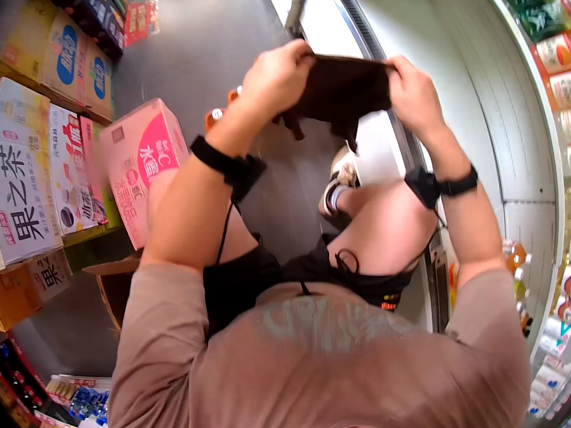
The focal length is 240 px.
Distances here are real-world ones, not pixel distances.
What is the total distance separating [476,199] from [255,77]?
337mm

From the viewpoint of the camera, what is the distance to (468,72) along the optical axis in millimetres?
553

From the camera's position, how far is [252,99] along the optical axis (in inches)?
9.61

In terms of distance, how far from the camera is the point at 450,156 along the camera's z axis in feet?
0.797

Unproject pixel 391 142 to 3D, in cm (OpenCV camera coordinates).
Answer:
(26.3, -17.6, 53.0)

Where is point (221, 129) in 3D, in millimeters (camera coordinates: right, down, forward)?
(-75, -96, 254)

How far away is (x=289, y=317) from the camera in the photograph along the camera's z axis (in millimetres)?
287

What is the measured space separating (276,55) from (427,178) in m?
0.270

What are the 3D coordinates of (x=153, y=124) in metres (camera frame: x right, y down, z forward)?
(-0.396, -0.257, 0.584)

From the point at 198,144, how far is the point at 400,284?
47.7cm

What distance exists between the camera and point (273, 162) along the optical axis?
889mm

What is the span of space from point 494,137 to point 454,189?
0.691 meters

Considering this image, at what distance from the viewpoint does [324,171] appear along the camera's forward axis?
891 mm

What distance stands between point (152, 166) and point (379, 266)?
64.4cm

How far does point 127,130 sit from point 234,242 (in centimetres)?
52.9

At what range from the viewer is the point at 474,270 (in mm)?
267

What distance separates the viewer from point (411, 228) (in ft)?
1.325

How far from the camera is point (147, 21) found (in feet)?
2.296
